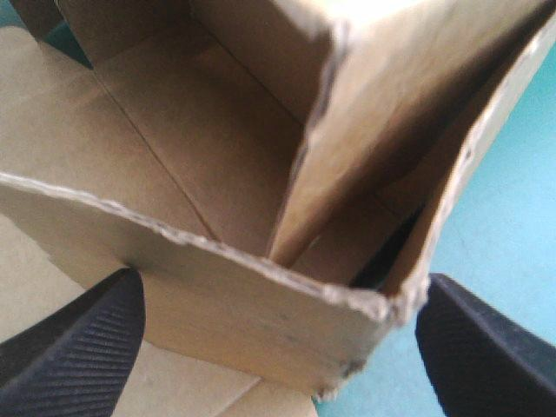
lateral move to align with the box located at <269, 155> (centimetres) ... left by 0.7
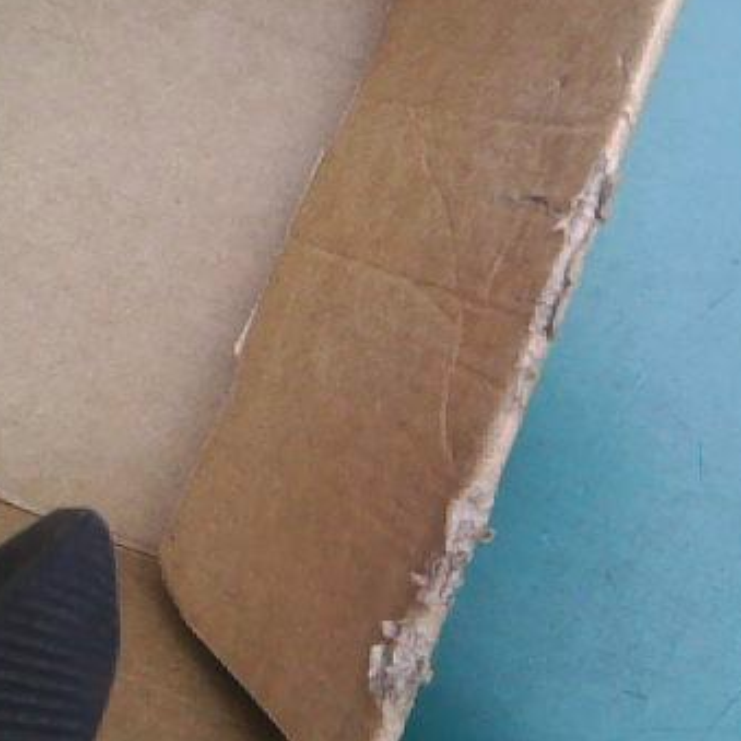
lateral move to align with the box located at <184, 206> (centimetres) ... left by 7.6
